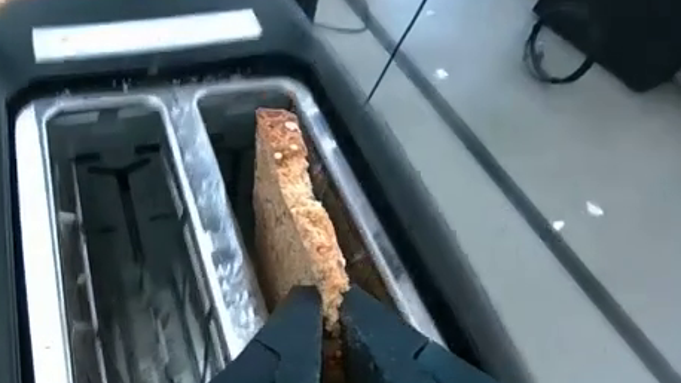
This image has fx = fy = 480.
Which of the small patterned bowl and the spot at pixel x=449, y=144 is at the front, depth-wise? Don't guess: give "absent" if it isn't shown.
absent
